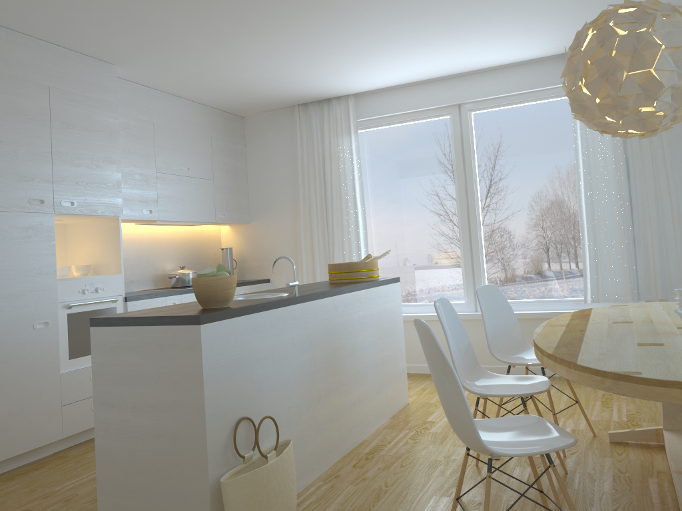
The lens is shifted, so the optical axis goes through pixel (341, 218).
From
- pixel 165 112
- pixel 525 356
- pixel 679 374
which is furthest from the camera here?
pixel 165 112

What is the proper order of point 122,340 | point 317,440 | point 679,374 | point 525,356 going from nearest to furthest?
point 679,374, point 122,340, point 317,440, point 525,356

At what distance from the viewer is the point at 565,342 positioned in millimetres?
2406

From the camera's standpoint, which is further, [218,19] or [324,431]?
[218,19]

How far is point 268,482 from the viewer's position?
2.40 metres

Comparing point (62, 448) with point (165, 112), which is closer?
point (62, 448)

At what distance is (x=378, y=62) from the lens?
15.9 ft

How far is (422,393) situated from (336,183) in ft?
7.13

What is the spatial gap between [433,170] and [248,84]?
188 centimetres

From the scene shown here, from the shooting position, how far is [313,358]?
10.3 ft

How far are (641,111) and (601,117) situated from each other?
0.17 metres

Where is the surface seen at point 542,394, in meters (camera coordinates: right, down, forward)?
(1.51, 1.32, 4.43)

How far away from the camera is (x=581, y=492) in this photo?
2.67m

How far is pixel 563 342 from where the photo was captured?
241 cm

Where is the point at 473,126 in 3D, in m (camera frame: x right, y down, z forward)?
(1.22, -0.85, 5.42)

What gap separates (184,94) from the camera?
538 centimetres

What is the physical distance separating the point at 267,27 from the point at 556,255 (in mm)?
3067

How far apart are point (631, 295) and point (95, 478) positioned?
3.97m

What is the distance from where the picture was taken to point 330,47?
442cm

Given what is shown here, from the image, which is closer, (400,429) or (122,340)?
(122,340)

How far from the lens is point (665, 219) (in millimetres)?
4615

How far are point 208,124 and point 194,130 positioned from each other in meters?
0.24

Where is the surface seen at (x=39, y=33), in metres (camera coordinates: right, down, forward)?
(-1.94, -1.19, 3.80)
